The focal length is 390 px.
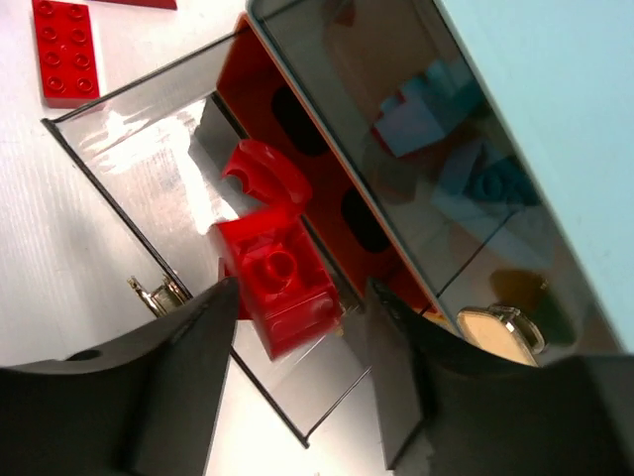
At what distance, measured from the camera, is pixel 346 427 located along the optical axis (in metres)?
0.335

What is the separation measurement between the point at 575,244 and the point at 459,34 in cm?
6.9

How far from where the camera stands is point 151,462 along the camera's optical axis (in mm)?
77

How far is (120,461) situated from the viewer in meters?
0.068

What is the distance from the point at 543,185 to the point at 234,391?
26.2cm

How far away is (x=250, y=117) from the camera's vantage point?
22.6cm

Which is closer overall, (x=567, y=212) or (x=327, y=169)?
(x=567, y=212)

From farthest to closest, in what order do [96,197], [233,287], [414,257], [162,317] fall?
[96,197], [414,257], [233,287], [162,317]

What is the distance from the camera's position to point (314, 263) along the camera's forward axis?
0.163 m

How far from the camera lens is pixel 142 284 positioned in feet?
0.902

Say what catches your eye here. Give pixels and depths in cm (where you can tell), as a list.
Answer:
- drawer (119,148)
- red brick (277,276): 15.6 cm

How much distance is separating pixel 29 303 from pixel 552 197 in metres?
0.291

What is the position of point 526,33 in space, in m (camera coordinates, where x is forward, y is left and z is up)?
(0.109, -0.060, 0.060)

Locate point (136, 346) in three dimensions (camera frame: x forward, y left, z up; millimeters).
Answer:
(80, 38, -21)

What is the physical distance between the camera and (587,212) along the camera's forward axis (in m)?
0.117

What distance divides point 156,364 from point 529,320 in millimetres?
133

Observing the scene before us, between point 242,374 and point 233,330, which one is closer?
point 233,330

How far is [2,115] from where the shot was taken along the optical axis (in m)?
0.247
